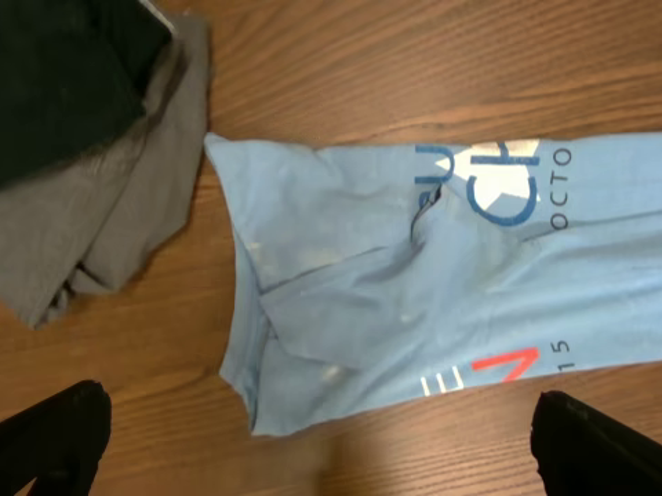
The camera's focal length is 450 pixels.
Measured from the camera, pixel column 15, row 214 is 286 millimetres away.
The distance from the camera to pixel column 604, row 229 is 366 millimetres.
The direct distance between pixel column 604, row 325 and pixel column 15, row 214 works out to 448 millimetres.
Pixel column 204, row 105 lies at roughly 350 millimetres from the camera.
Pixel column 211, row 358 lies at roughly 390 millimetres from the camera.
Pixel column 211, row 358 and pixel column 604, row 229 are 347 millimetres apart.
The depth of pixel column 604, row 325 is 371 millimetres.
